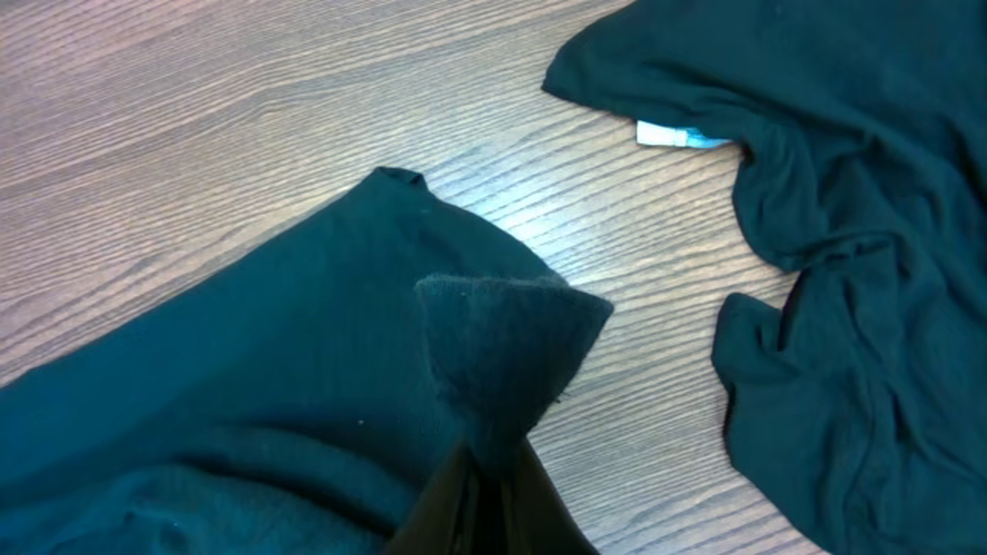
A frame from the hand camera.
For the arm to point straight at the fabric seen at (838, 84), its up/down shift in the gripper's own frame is 5.0 cm up.
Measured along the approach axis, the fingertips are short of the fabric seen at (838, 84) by 28.7 cm.
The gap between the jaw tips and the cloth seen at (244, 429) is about 31.7 cm.
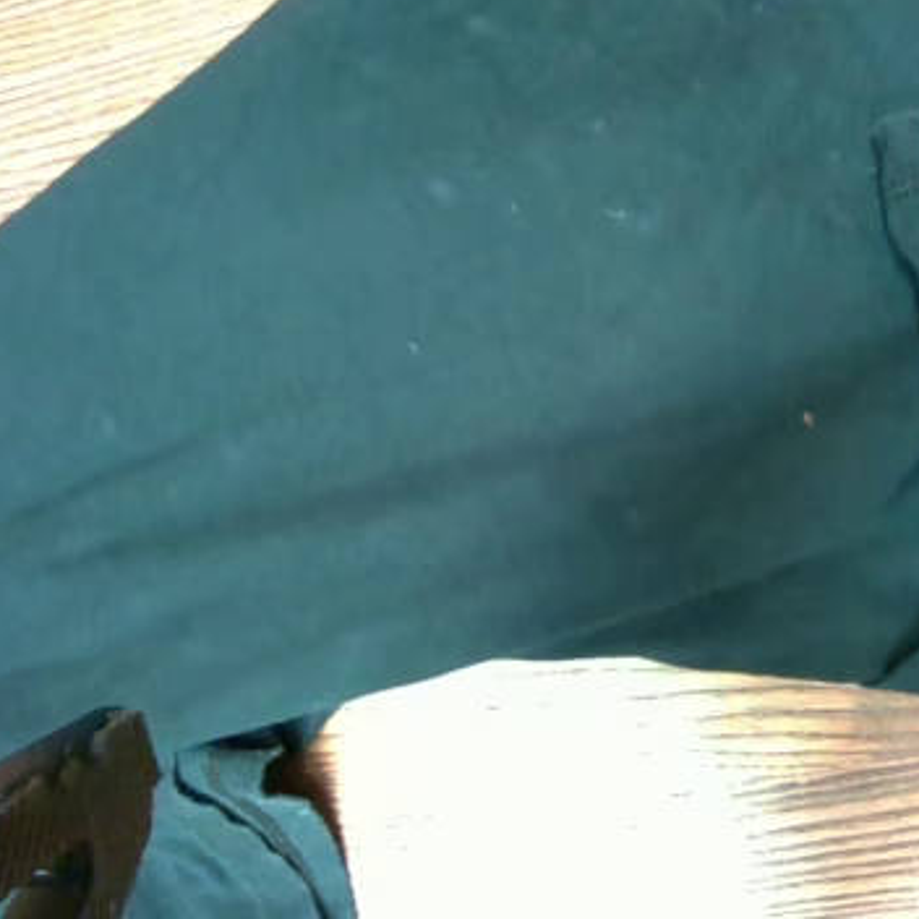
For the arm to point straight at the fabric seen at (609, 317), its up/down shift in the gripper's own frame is 0.4 cm up.
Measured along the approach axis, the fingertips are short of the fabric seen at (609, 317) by 16.3 cm.
